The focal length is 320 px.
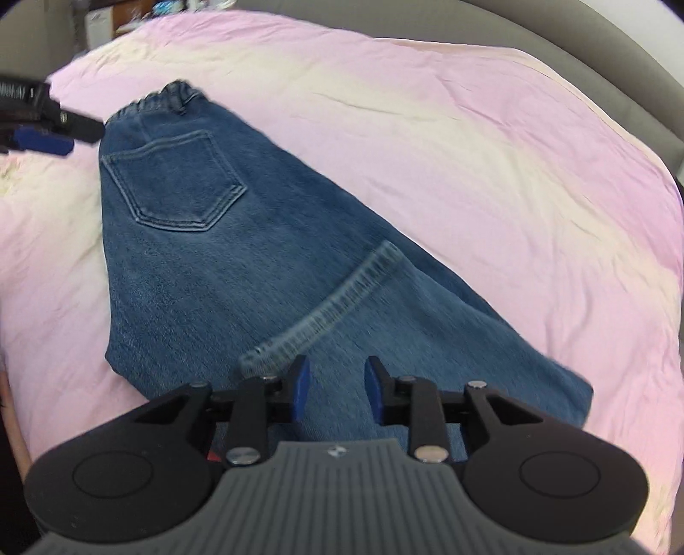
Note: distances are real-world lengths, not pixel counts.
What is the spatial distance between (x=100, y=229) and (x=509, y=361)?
13.52 inches

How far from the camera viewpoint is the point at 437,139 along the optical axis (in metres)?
0.385

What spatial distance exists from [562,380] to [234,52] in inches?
26.40

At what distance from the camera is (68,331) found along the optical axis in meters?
0.165

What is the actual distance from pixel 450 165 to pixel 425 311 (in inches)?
8.93

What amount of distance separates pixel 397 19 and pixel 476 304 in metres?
0.973

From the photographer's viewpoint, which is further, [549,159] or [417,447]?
[549,159]

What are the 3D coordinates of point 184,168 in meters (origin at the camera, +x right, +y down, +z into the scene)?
(-0.145, -0.110, 0.260)

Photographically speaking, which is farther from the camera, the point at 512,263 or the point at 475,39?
the point at 475,39

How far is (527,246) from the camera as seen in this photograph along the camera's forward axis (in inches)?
12.19

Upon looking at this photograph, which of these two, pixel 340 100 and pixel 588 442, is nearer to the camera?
pixel 588 442

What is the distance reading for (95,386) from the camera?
0.155m

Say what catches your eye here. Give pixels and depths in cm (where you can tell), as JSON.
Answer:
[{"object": "leg hem", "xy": [329, 308]}, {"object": "pink bedspread", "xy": [491, 149], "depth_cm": 40.7}]

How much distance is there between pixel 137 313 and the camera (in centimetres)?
17.9

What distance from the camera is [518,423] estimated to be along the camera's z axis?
0.070m

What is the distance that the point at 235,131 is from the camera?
0.305 meters

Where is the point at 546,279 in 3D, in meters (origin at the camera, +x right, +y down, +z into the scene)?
(0.218, -0.008, 0.290)

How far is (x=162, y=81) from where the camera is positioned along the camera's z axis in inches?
14.35
